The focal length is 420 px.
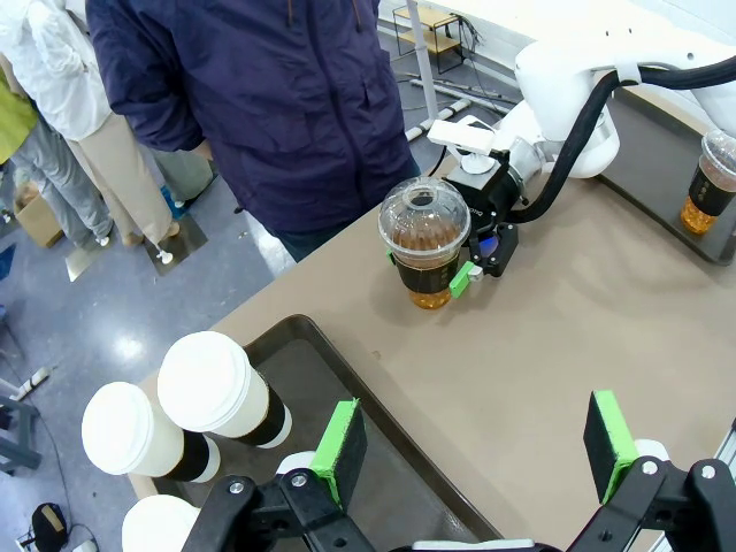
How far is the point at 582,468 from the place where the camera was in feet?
1.263

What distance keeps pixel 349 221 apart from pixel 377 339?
330 mm

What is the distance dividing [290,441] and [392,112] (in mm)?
546

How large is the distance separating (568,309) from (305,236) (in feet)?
1.651

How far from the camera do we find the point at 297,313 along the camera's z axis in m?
0.553

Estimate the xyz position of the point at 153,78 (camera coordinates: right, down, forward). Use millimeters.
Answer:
(-291, -276, 469)

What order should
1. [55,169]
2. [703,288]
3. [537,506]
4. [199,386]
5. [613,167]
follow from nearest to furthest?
[199,386] → [537,506] → [703,288] → [613,167] → [55,169]

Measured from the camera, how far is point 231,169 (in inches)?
25.46

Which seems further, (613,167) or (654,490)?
(613,167)

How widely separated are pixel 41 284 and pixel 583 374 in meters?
2.715

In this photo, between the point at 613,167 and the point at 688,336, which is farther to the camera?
the point at 613,167

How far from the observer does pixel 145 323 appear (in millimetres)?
1681

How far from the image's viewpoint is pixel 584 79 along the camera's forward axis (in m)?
0.350

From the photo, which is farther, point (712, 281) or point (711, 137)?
point (712, 281)

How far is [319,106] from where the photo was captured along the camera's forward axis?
0.567 meters

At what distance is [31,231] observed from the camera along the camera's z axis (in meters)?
1.966

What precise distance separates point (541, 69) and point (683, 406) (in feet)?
1.390

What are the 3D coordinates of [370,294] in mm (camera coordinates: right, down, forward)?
(4, 17, 548)

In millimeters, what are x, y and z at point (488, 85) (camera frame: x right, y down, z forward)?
(723, -1177, 2244)

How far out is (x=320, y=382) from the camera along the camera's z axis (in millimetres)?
493

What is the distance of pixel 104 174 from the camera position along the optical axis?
1.472m

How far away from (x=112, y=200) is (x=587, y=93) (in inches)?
73.56

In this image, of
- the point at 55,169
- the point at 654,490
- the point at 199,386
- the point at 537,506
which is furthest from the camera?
the point at 55,169
